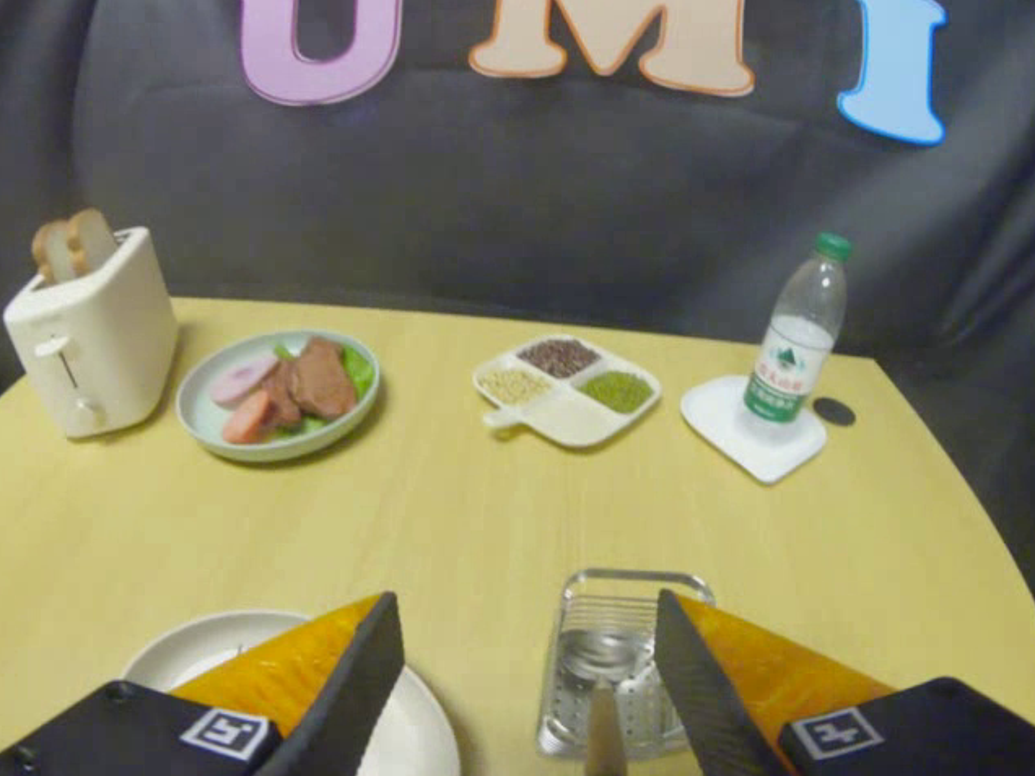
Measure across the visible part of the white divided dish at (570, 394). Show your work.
Physical size ~ 18.1 cm
Edge pixels: (478, 367), (646, 413)
Size in the image = sqrt((646 - 478)**2 + (413 - 367)**2) = 174 px
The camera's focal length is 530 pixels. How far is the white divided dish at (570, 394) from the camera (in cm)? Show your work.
Depth = focal length * physical size / size in the image = 530 * 18.1 / 174 = 55.1 cm
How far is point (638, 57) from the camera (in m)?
0.52
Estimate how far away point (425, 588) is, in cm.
33.5
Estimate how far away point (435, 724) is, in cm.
22.4
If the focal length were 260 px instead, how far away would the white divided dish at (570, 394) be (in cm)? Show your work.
Depth = focal length * physical size / size in the image = 260 * 18.1 / 174 = 27.0 cm
